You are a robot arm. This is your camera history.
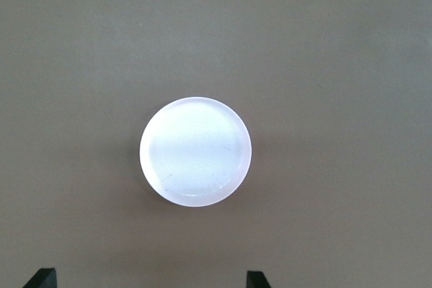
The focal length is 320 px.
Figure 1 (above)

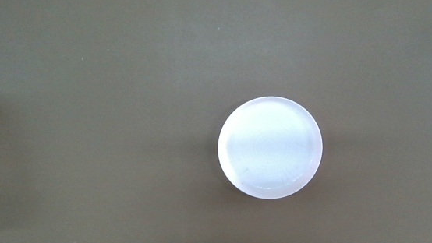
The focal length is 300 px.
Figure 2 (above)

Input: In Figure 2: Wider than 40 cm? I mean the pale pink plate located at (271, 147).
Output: No.
